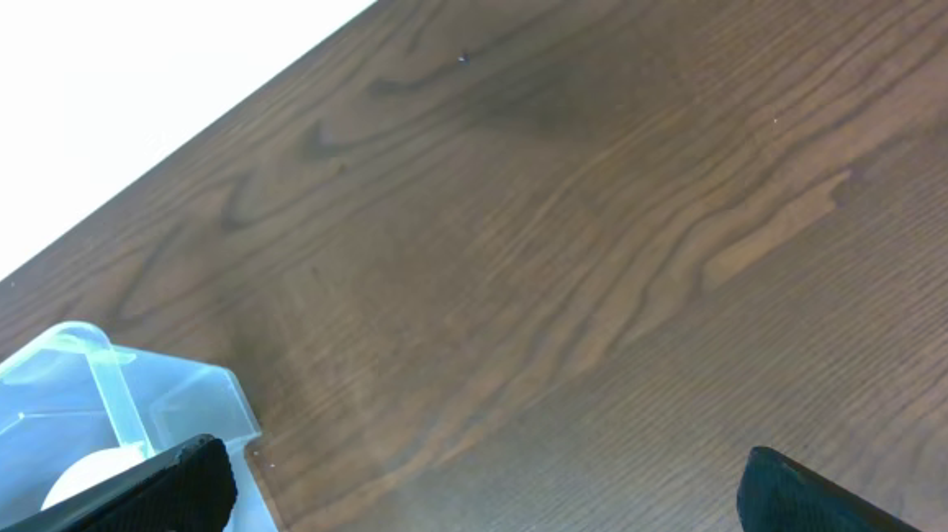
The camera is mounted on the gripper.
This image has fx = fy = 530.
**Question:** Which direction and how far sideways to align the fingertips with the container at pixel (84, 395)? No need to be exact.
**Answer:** That's 0.27 m left.

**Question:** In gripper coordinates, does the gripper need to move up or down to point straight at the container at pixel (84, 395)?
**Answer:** It's down in the gripper's frame.

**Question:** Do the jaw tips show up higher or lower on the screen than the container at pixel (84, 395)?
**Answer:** The jaw tips are lower in the picture.

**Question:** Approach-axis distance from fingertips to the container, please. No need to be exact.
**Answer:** Around 0.22 m to go.

